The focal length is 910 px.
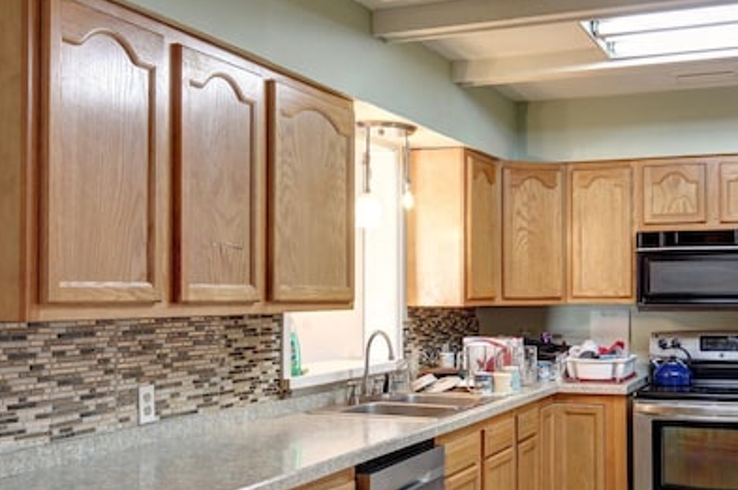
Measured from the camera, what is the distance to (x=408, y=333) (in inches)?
172

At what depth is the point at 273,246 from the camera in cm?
283

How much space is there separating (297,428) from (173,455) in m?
0.58

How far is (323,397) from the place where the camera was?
3645mm

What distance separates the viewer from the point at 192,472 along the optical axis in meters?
2.32

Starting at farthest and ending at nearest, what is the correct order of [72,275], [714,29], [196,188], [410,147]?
[410,147]
[714,29]
[196,188]
[72,275]

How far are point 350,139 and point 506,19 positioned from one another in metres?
0.71

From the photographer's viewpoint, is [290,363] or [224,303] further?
[290,363]

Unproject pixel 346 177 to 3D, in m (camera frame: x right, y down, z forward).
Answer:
(-0.08, -0.24, 3.28)

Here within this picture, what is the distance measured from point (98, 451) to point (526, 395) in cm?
210

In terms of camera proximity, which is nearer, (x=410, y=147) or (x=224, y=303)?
(x=224, y=303)

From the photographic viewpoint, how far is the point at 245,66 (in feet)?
8.96

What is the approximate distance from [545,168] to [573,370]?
1.11 meters

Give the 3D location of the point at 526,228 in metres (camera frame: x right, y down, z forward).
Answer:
(0.85, -0.09, 4.84)

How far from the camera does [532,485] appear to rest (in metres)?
4.18

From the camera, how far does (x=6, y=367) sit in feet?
7.56

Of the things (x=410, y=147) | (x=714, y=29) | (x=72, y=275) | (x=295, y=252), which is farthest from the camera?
(x=410, y=147)

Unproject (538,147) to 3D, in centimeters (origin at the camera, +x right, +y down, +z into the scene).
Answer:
(94, -54, 500)

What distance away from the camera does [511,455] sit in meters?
3.90

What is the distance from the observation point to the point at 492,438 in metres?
3.70

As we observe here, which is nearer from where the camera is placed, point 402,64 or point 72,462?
point 72,462

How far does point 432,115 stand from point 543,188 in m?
1.16

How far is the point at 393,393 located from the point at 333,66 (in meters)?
1.50
